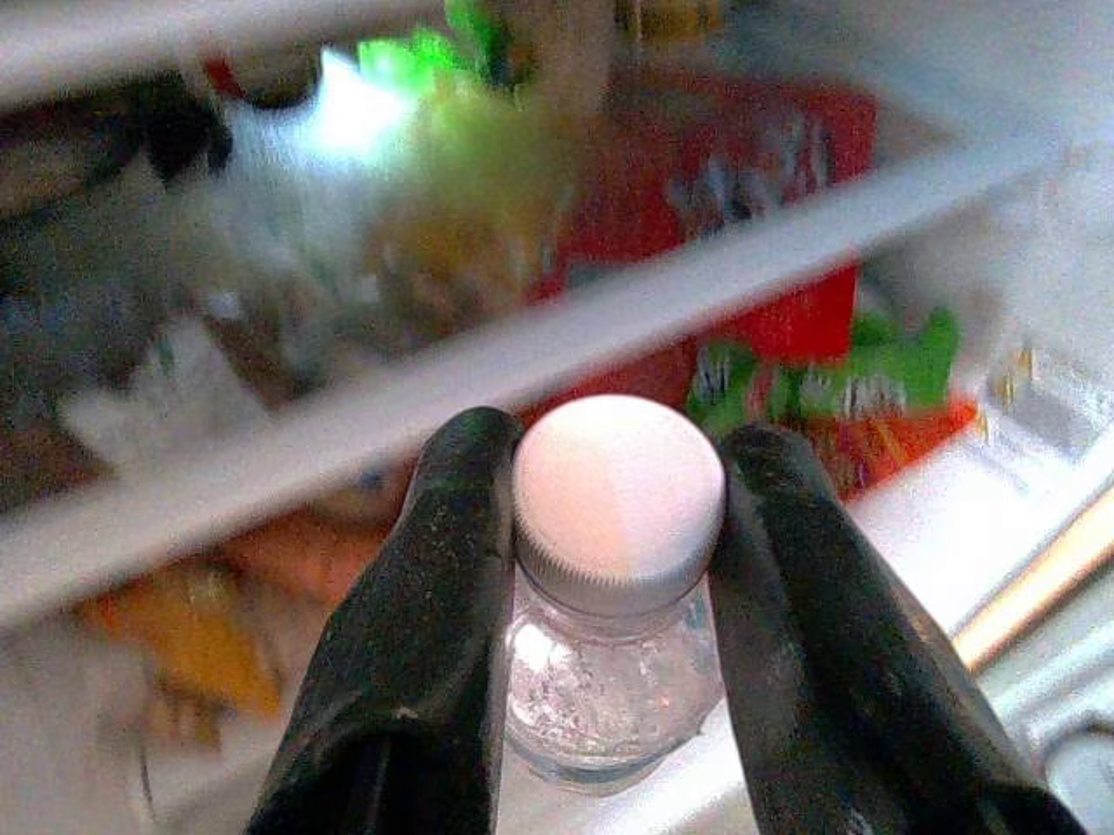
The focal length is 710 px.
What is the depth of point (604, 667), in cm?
10.4
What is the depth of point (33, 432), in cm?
23.3
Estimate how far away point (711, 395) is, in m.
0.32
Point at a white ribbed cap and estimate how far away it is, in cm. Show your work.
Location: (617, 477)
Endpoints: (619, 395), (619, 614)
Size in the image = 614 − 395 = 219 px
Actual size ≈ 3.0 cm
Depth = focal length × actual size ÷ size in the image = 710 × 3.0 ÷ 219 = 9.7 cm
